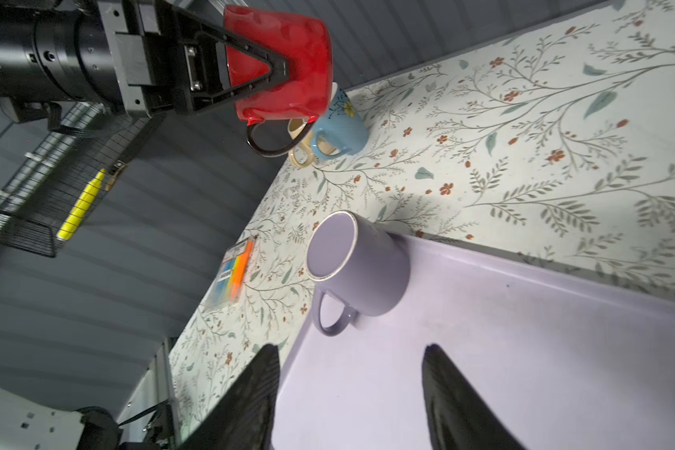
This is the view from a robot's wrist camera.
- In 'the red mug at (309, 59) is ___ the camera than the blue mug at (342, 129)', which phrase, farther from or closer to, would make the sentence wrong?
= farther from
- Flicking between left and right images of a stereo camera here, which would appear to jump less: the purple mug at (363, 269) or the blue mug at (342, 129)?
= the blue mug
